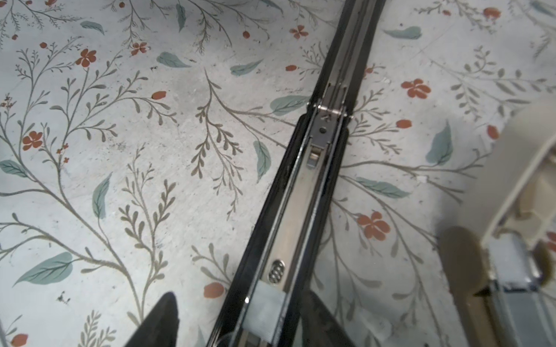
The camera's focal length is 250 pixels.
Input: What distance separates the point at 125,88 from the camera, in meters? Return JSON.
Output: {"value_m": 0.177}
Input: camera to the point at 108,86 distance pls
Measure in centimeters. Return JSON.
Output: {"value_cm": 17.8}
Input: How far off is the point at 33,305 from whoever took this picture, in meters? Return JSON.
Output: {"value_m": 0.122}
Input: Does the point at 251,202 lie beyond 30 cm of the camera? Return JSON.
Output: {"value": false}
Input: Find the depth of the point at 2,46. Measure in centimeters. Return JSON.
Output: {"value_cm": 19.1}
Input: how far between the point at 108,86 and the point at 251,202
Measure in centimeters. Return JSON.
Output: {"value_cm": 14.4}
